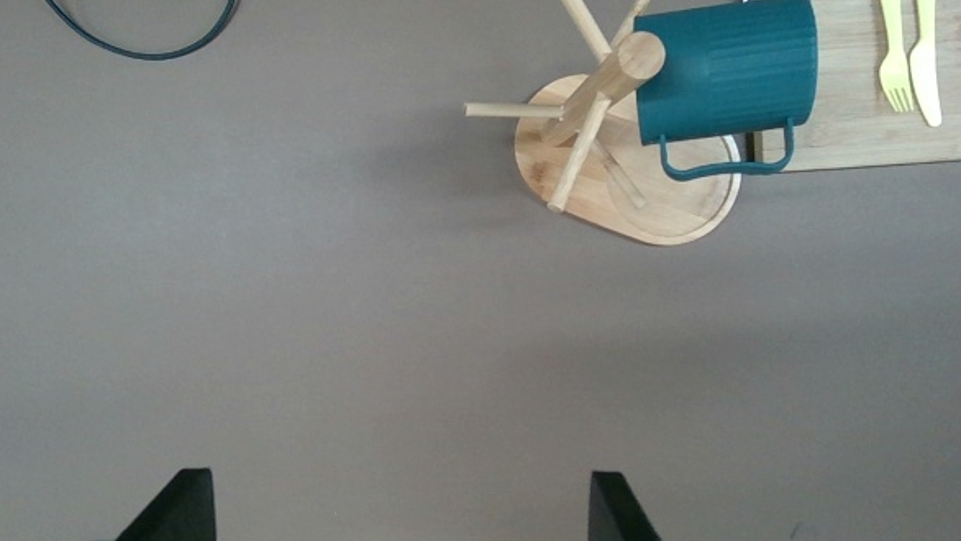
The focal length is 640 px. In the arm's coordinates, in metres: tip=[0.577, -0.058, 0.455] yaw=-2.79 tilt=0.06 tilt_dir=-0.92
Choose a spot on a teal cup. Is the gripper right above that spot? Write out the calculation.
Teal cup: pixel (740, 72)
Where the gripper would land: (441, 320)
Gap right in the picture ≈ 0.177 m
Gap up in the picture ≈ 0.163 m
Picture right, in the arm's axes = (cos(yaw), sin(yaw)) = (cos(-2.79), sin(-2.79)) = (-0.939, -0.344)
Picture up, in the arm's axes = (-sin(yaw), cos(yaw)) = (0.344, -0.939)
Move = gap right × picture right + gap up × picture up = 0.177 × (-0.939, -0.344) + 0.163 × (0.344, -0.939) = (-0.110, -0.214) m
New position = tip + move = (0.577, -0.058) + (-0.110, -0.214) = (0.467, -0.272) m
Distance to move = √((-0.110)² + (-0.214)²) = 0.241 m
Lined up (within 0.02 m)? 0.241 ≥ 0.02, so no
